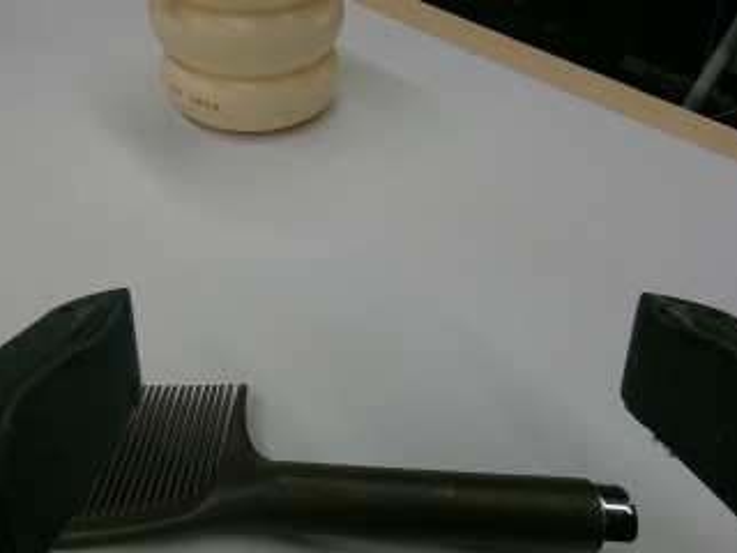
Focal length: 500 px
Need the closer of the spatula at <346, 489> and pixel <588, 360> to the camera. The spatula at <346, 489>.
Depth-wise, which is further back, pixel <452, 65> or pixel <447, 406>? Pixel <452, 65>.
Distance of pixel <537, 402> from the lens? 17.9 centimetres.
